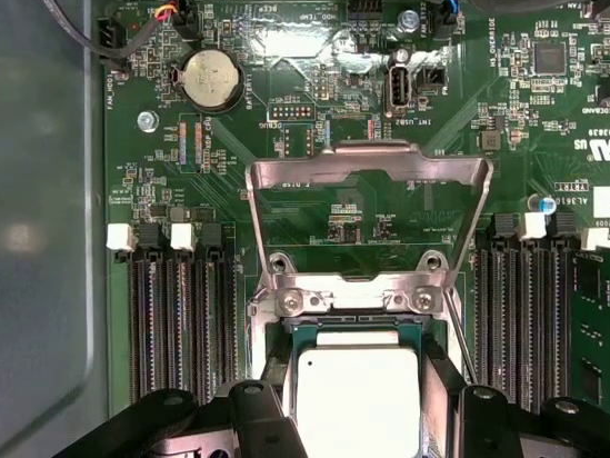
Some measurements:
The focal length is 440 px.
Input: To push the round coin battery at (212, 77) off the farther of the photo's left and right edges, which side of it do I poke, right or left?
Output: left
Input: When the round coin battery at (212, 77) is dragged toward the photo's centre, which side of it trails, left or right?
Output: left
